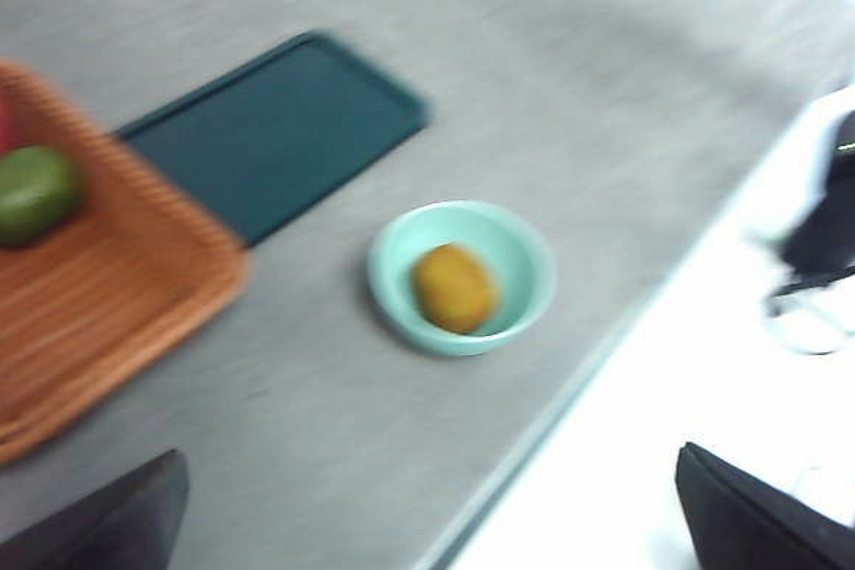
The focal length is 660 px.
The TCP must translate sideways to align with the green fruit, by 271 mm left.
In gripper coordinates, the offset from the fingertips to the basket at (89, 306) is 232 mm left, 86 mm down and 312 mm forward.
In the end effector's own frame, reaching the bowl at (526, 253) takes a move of 67 mm right, 66 mm down and 371 mm forward.
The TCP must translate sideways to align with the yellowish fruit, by 12 mm right.
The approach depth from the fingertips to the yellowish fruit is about 326 mm.
